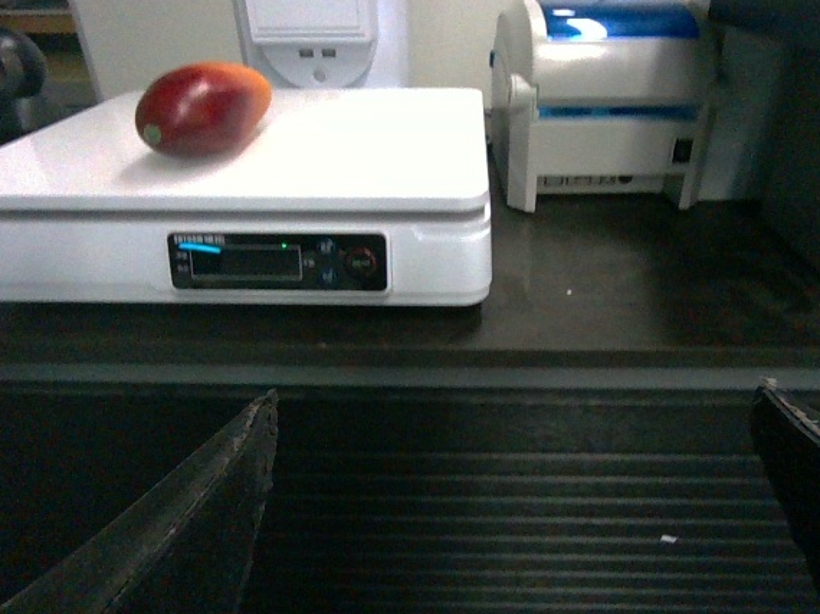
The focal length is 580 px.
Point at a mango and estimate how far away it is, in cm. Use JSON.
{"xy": [203, 105], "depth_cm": 36.0}
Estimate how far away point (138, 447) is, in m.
0.385
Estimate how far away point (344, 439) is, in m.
0.382
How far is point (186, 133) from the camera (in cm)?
35.4
